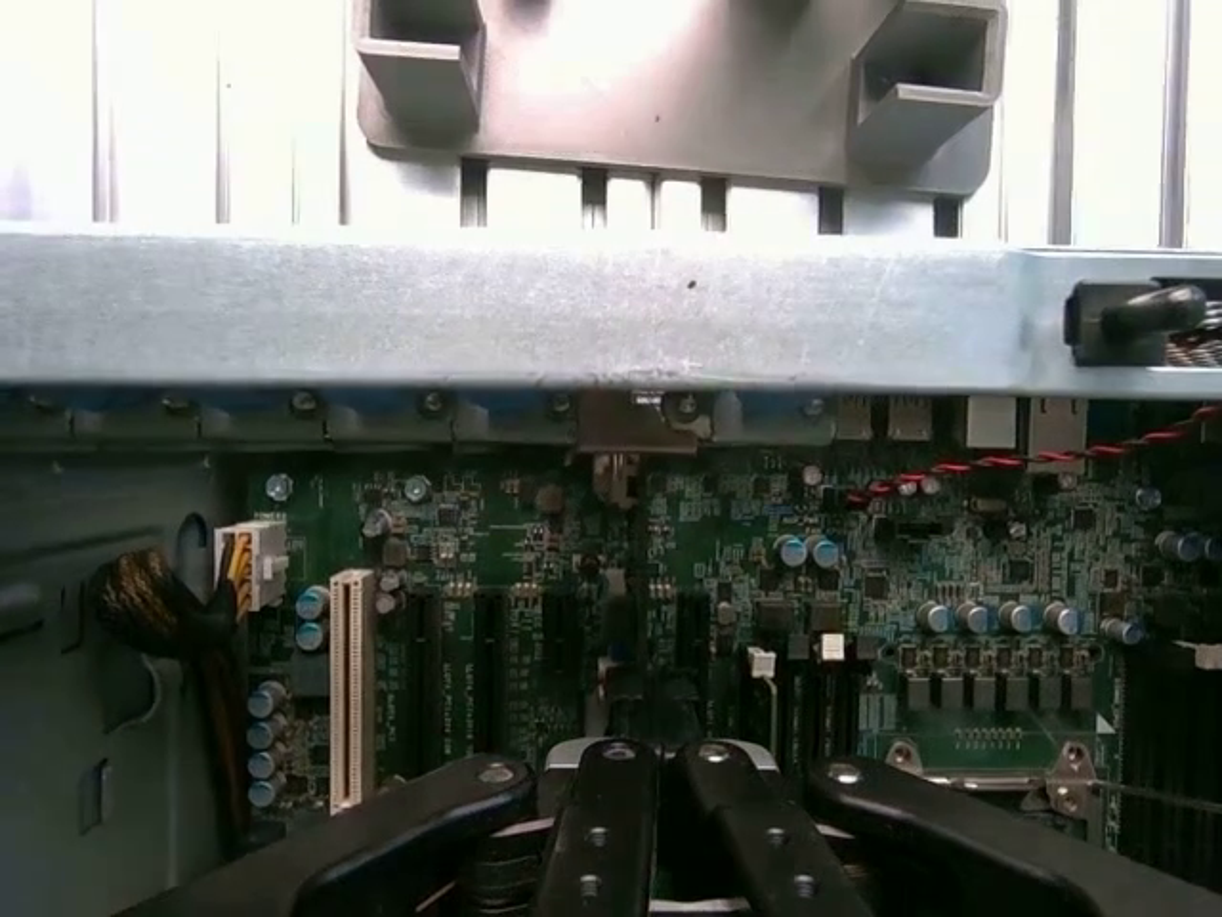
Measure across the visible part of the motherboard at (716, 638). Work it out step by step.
Physical span ≈ 27.6 cm
Endpoints: (249, 628), (1131, 647)
Apparent span = √((1131 − 249)² + (647 − 628)²) = 882 px
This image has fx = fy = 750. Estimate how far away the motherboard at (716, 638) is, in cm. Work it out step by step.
Depth = focal length × physical span ÷ apparent span = 750 × 27.6 ÷ 882 = 23.5 cm
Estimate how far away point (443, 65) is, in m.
0.210
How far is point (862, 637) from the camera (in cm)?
21.8
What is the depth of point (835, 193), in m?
0.251
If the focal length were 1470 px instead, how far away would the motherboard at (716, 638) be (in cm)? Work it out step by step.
Depth = focal length × physical span ÷ apparent span = 1470 × 27.6 ÷ 882 = 46.0 cm
